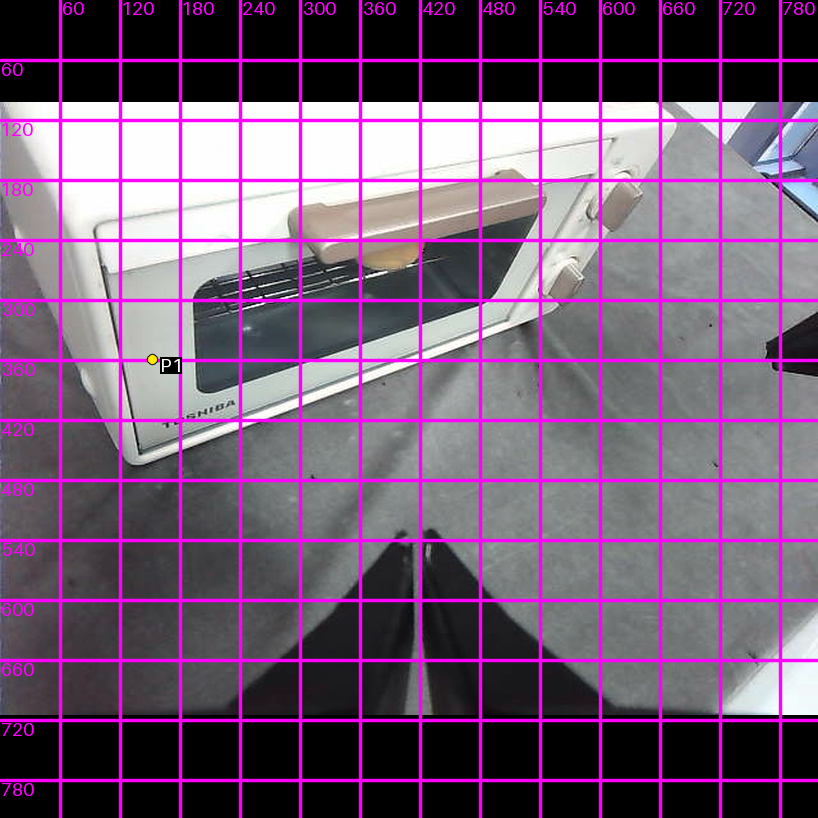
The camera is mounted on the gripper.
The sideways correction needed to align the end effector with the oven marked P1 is 12.5 cm to the left.
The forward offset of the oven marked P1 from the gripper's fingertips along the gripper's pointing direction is 15.0 cm.
